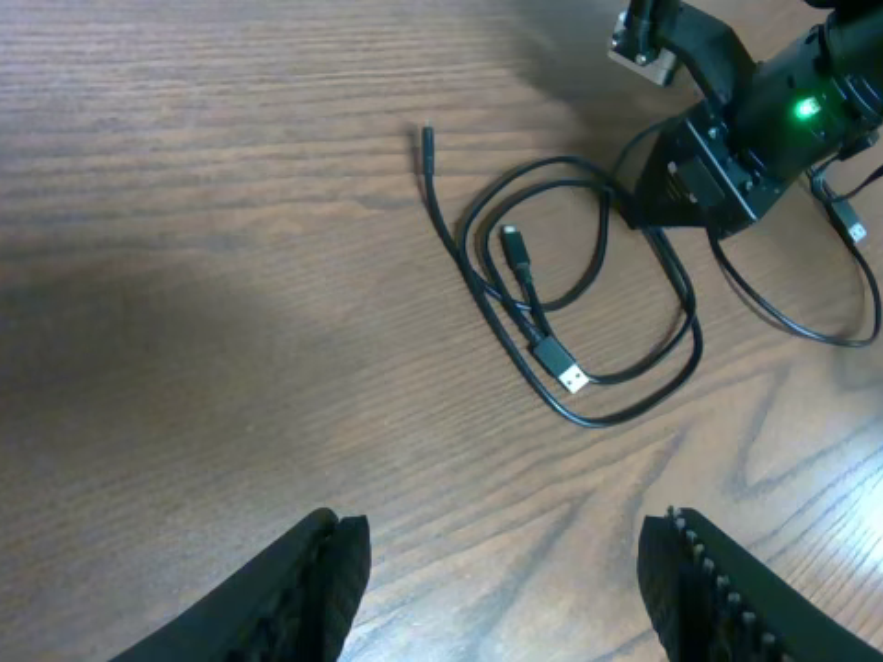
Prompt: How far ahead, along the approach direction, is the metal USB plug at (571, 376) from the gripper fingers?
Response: It's 21.4 cm.

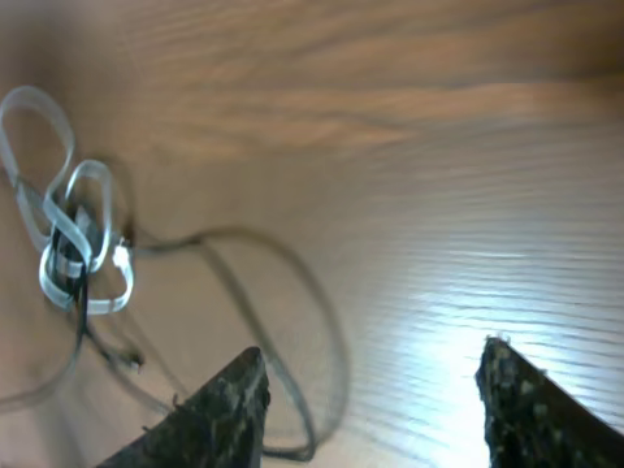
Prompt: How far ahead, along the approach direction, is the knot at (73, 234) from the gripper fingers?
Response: It's 26.7 cm.

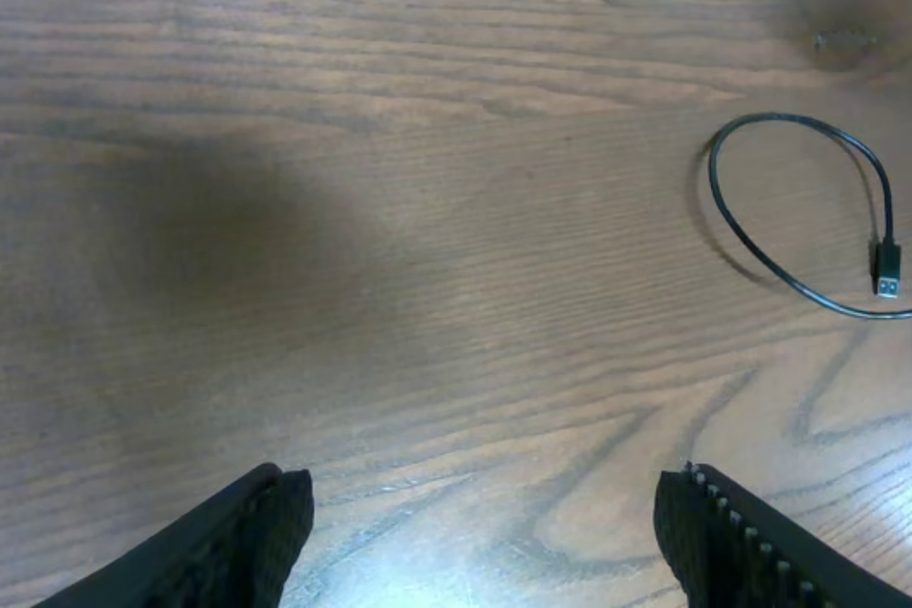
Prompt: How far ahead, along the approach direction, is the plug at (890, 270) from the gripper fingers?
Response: It's 29.3 cm.

